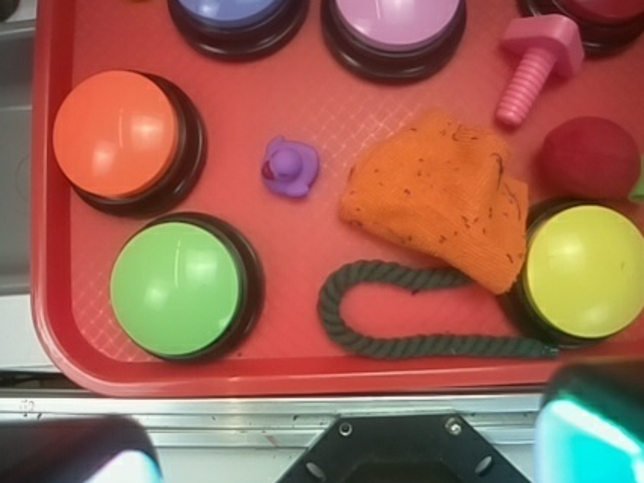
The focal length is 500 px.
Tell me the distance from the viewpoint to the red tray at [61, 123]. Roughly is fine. around 27 cm
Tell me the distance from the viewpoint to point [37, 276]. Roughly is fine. around 29 cm
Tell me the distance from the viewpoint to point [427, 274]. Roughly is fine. around 28 cm
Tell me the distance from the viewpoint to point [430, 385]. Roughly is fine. around 28 cm
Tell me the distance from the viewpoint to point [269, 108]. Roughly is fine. around 30 cm
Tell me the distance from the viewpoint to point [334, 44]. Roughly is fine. around 29 cm
